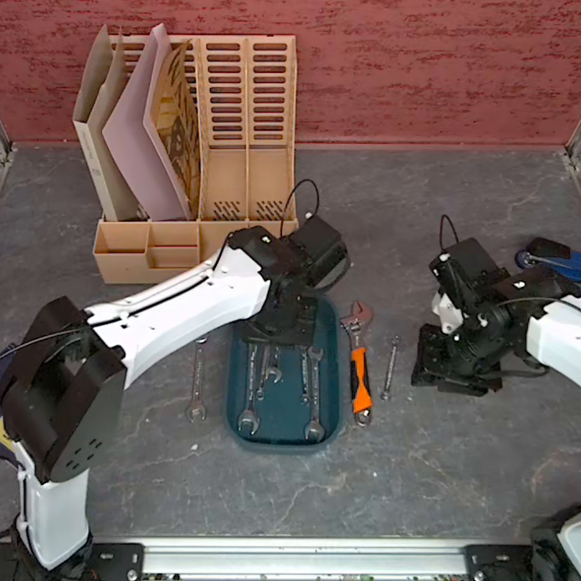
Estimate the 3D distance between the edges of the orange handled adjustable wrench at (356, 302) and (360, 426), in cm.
19.3
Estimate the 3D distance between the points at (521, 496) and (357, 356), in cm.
28.5
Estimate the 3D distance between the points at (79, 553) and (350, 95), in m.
0.865
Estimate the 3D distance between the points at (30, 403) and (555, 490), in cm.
71.3
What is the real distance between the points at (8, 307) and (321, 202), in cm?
57.4
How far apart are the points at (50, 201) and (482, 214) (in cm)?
81.4
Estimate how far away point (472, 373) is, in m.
0.716
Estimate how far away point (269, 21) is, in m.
1.037
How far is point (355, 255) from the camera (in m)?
1.076
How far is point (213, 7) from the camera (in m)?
1.017
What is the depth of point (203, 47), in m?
1.021
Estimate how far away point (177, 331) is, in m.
0.537
